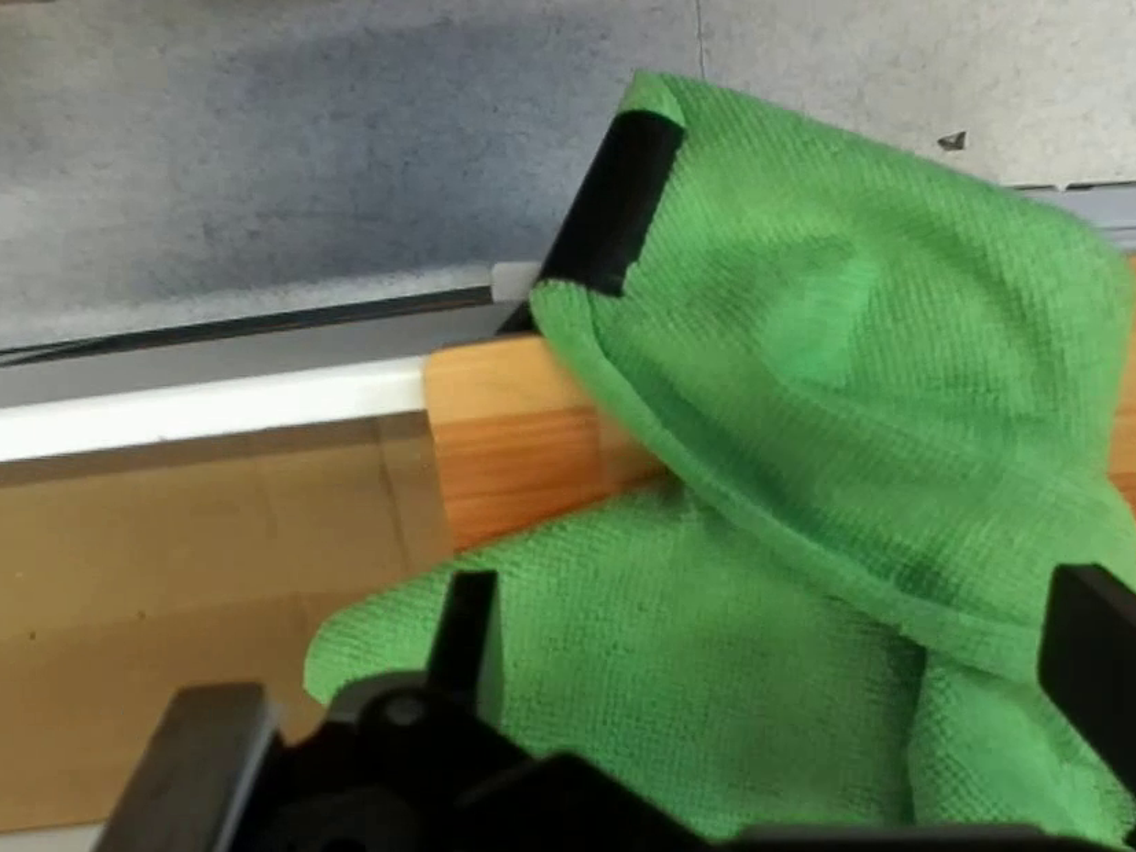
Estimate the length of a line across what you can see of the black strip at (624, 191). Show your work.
Actual size ≈ 4.5 cm
Edges: (579, 285), (661, 115)
Apparent size = √((661 - 579)² + (285 - 115)²) = 189 px
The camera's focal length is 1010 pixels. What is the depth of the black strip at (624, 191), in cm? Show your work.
Depth = focal length × actual size / apparent size = 1010 × 4.5 / 189 = 24.0 cm
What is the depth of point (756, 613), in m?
0.231
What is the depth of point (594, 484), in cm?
24.3
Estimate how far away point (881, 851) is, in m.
0.096
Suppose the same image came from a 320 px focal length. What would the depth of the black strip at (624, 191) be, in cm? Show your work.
Depth = focal length × actual size / apparent size = 320 × 4.5 / 189 = 7.6 cm
